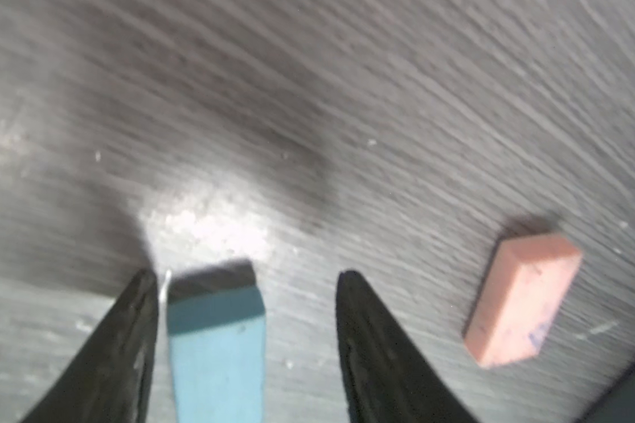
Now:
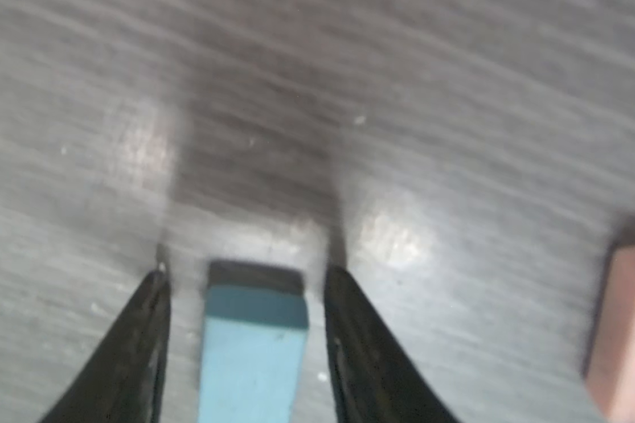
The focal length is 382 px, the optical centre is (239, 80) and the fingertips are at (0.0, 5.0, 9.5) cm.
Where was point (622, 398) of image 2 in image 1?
[491, 346]
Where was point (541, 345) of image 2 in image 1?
[444, 315]
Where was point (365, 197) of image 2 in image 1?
[360, 204]
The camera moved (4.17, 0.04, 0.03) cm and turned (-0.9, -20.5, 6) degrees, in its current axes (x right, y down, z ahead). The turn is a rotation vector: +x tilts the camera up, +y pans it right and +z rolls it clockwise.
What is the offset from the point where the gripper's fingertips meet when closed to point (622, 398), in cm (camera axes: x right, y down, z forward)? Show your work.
In image 1: (491, 346)
Lens distortion: small
Without the rotation = (491, 346) rotated by (0.9, 20.5, -6) degrees = (802, 402)
Disparity in x = 802 - 622 = 180 px
Pixels from centre = 802 - 239 = 563 px
Depth = (focal length * move right - pixels from centre * move ahead) / disparity = (382 * 4.17 - 563 * 0.03) / 180 = (1592.94 - 16.89) / 180 = 1576.05 / 180 = 8.8 cm
Right of the camera ~ 8.9 cm
Down from the camera ~ 7.0 cm
From the fingertips = (right, down, depth) - fingertips = (8.9, 7.0, 8.8) - (0.0, 5.0, 9.5) = (8.9, 2.0, -0.7) cm
Between the fingers? no
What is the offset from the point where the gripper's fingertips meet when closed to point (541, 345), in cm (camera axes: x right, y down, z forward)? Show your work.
In image 1: (444, 315)
Lens distortion: small
Without the rotation = (444, 315) rotated by (0.9, 20.5, -6) degrees = (706, 348)
Disparity in x = 706 - 541 = 165 px
Pixels from centre = 706 - 239 = 467 px
Depth = (focal length * move right - pixels from centre * move ahead) / disparity = (382 * 4.17 - 467 * 0.03) / 165 = (1592.94 - 14.01) / 165 = 1578.93 / 165 = 9.6 cm
Right of the camera ~ 7.6 cm
Down from the camera ~ 6.2 cm
From the fingertips = (right, down, depth) - fingertips = (7.6, 6.2, 9.6) - (0.0, 5.0, 9.5) = (7.6, 1.2, 0.1) cm
Between the fingers? no
